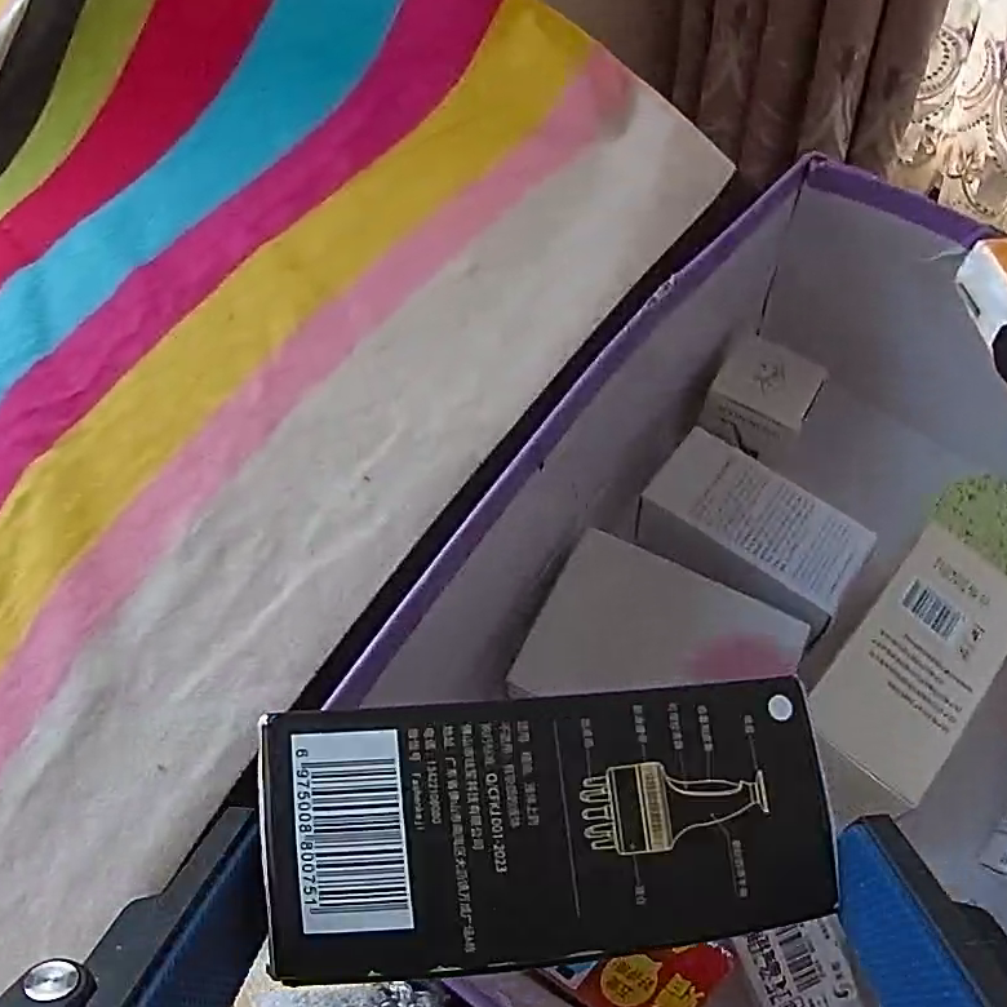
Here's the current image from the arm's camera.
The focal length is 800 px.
**Question:** Would the horizontal pixel coordinate of the centre be larger than that of the striped cloth at (78, 316)?
**Answer:** Yes

**Question:** Which side of centre, right or left, is the only one the part of the striped cloth at (78, 316) is absent from?
**Answer:** Right

